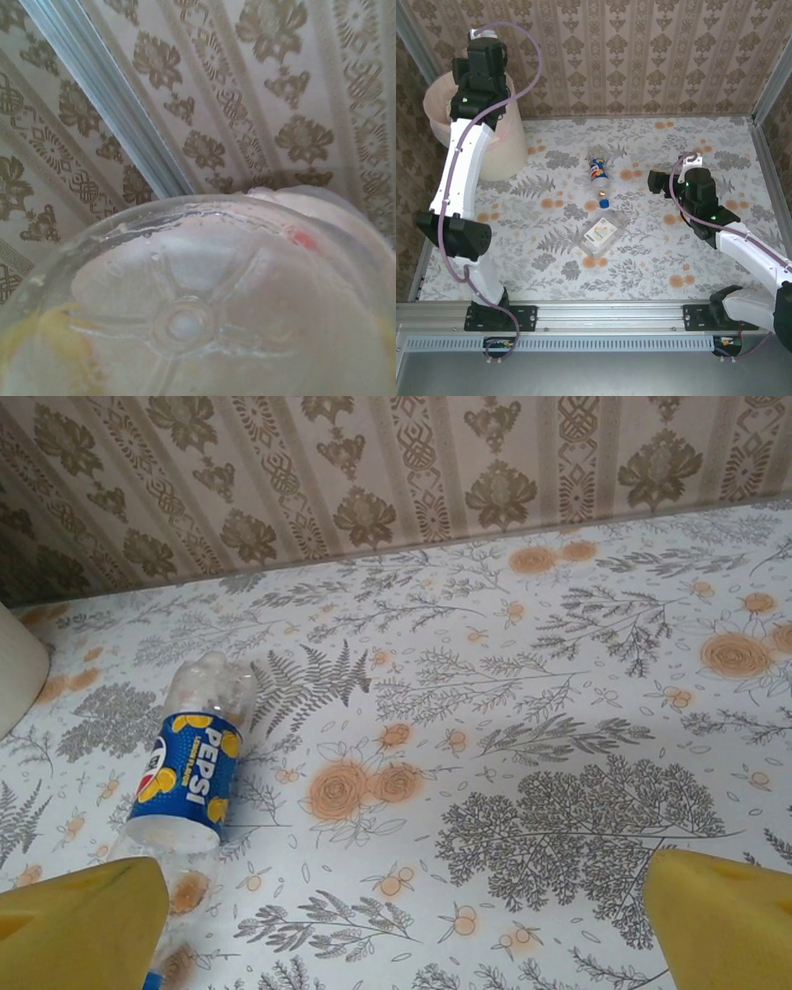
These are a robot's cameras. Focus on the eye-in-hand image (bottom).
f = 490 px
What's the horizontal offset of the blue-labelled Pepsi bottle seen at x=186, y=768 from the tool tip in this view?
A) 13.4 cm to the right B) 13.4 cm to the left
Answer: B
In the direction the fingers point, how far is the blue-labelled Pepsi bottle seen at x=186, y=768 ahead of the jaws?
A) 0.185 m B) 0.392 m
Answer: A
